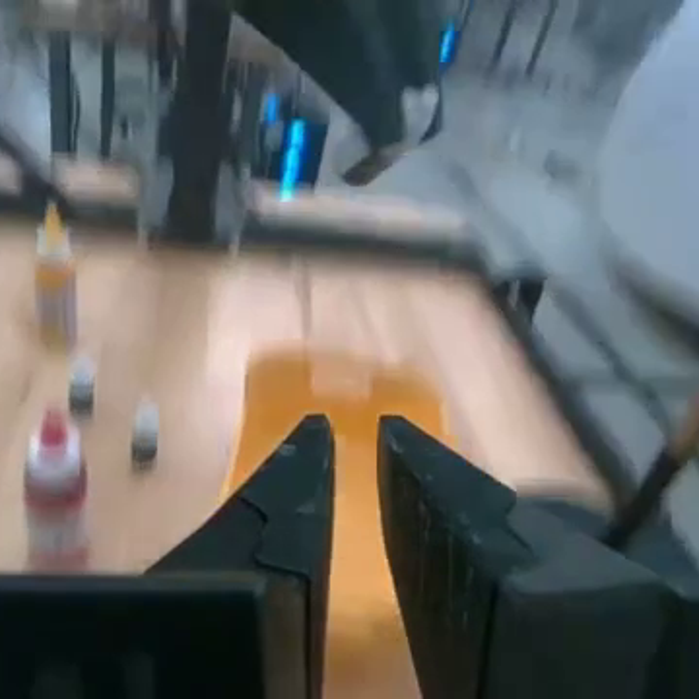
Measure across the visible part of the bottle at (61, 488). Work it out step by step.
True size ≈ 3.1 cm
Endpoints: (25, 490), (85, 488)
Size in the image = √((85 - 25)² + (490 - 488)²) = 60 px
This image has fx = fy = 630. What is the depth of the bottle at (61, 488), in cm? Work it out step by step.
Depth = focal length · true size / size in the image = 630 · 3.1 / 60 = 32.5 cm
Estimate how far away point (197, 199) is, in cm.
72.6
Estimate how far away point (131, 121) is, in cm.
319.2
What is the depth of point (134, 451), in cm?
46.1
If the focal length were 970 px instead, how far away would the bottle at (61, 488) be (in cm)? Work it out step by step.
Depth = focal length · true size / size in the image = 970 · 3.1 / 60 = 50.1 cm
